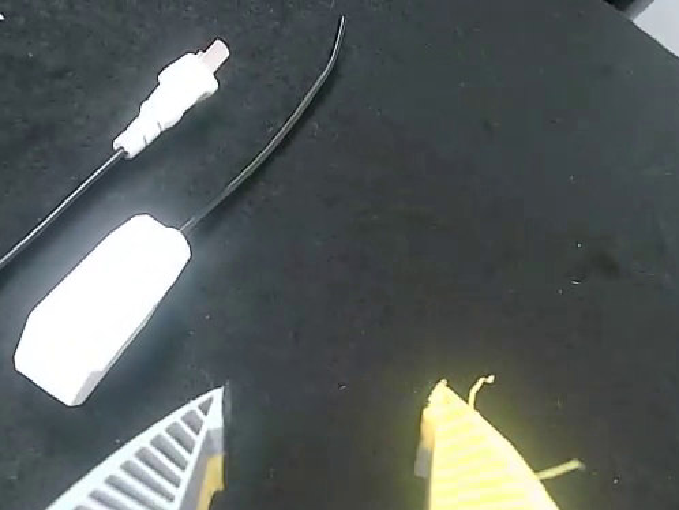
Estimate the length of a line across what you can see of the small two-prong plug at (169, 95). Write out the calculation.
Physical size: about 1.4 cm
Edge pixels: (157, 81), (184, 113)
Size in pixels = sqrt((184 - 157)^2 + (113 - 81)^2) = 42 px
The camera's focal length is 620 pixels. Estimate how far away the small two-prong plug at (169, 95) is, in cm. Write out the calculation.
Distance from the camera = focal length * physical size / size in pixels = 620 * 1.4 / 42 = 20.7 cm
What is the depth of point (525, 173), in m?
0.288
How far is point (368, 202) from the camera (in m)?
0.239
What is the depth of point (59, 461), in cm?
16.5
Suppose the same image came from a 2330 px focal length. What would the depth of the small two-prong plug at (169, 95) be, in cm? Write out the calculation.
Distance from the camera = focal length * physical size / size in pixels = 2330 * 1.4 / 42 = 77.7 cm
